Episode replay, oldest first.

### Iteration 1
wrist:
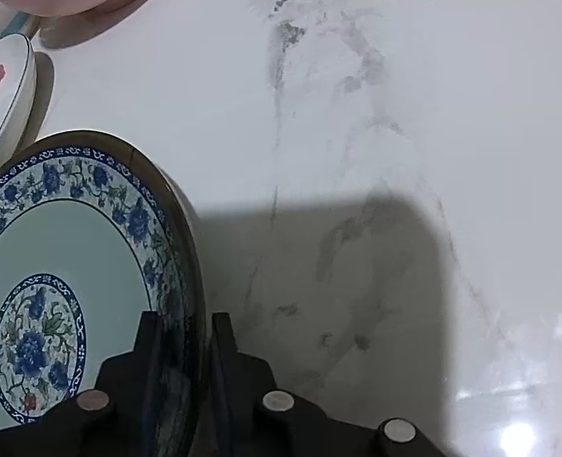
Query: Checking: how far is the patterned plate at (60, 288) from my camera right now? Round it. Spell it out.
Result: Fifteen centimetres.
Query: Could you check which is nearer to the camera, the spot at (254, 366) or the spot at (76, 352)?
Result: The spot at (254, 366).
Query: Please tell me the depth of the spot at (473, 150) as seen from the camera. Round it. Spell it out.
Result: Twelve centimetres.
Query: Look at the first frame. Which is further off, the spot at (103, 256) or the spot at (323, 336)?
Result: The spot at (103, 256).
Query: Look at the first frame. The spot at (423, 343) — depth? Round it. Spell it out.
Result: Eleven centimetres.

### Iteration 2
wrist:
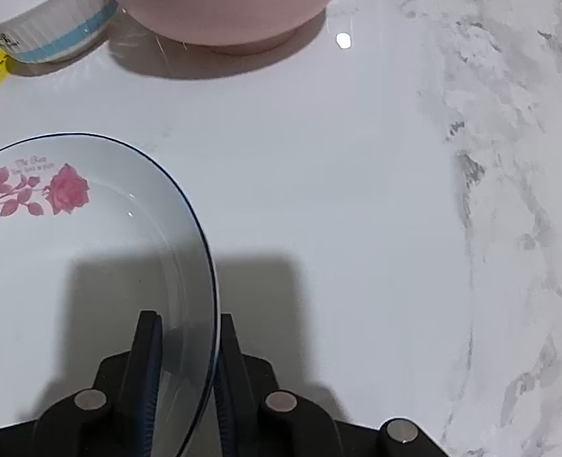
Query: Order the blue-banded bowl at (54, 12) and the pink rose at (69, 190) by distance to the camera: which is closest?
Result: The pink rose.
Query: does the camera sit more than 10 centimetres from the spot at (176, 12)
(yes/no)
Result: Yes.
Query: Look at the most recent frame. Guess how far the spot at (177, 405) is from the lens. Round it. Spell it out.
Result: Ten centimetres.

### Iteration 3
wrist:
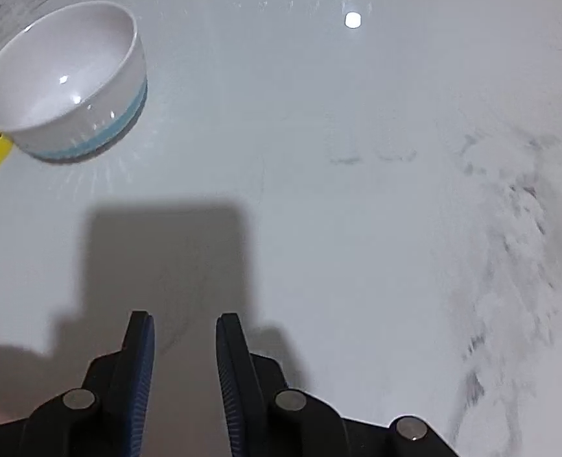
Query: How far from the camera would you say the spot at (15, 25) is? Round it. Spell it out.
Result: Thirty-two centimetres.
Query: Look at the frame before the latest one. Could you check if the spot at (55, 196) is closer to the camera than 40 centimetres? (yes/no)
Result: Yes.
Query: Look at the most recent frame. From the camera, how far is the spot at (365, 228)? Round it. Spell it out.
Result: Twenty-one centimetres.
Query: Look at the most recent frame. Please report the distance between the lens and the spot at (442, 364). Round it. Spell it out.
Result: Eighteen centimetres.
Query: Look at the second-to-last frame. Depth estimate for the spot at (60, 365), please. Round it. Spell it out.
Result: Thirteen centimetres.
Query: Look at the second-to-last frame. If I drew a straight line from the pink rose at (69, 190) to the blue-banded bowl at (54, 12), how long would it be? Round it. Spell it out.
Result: Fourteen centimetres.
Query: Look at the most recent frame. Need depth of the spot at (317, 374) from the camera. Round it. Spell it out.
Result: Eighteen centimetres.
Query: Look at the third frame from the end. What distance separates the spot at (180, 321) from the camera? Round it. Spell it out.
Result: Eleven centimetres.
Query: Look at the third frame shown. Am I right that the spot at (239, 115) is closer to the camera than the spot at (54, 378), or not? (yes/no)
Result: No.
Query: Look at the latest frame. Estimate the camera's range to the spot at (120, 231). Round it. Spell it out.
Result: Twenty-two centimetres.
